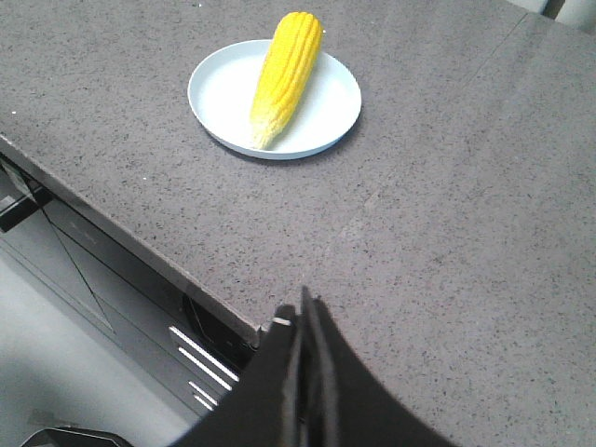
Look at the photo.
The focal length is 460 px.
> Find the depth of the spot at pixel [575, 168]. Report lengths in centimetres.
48.6 cm
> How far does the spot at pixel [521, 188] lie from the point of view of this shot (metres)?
0.462 m
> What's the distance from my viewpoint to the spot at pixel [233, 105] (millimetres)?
492 mm
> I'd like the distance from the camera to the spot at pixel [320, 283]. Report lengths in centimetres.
38.1 cm
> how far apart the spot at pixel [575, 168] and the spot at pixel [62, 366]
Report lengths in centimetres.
114.6 cm
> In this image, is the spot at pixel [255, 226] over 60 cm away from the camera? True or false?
False
